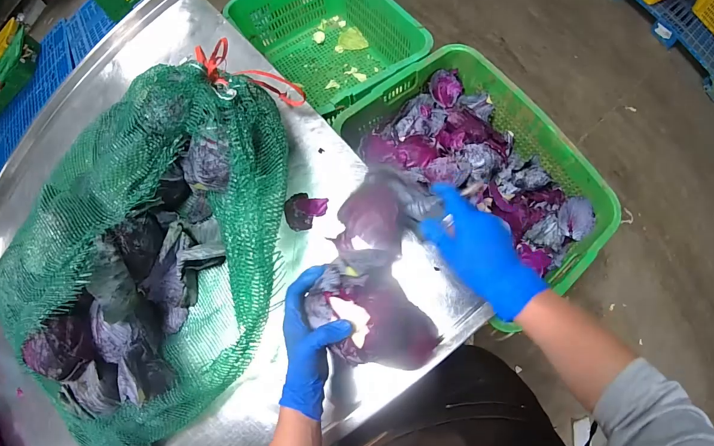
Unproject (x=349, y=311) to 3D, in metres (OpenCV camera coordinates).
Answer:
(-0.010, 0.099, 0.408)

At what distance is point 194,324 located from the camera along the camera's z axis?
54.8 centimetres

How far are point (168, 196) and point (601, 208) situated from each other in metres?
0.959

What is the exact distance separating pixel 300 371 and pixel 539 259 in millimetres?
644

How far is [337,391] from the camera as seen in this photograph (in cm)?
51.9

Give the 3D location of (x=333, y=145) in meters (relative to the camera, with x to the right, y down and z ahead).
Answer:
(-0.040, -0.126, 0.598)

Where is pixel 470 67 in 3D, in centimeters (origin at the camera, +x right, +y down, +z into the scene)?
(29.5, -42.2, 89.4)

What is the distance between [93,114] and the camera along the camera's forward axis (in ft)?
2.353

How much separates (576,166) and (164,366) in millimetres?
951

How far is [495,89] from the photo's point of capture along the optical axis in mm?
872

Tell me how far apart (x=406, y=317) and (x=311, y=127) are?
35.9 cm

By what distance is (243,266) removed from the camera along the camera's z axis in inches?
18.25

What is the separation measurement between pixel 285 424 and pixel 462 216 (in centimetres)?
31.6

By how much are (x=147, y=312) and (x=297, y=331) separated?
0.295m

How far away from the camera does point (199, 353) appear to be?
512 millimetres

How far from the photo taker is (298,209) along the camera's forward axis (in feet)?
1.877

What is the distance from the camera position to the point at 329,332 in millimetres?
390

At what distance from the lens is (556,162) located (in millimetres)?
849
